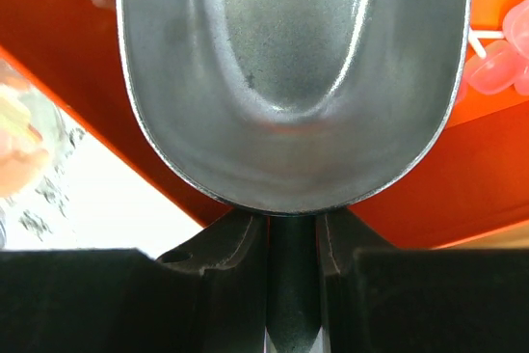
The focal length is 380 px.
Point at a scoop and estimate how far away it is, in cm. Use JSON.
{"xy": [292, 60], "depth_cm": 11.6}
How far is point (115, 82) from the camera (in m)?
0.101
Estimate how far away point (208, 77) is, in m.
0.107
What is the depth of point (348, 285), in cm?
3.8
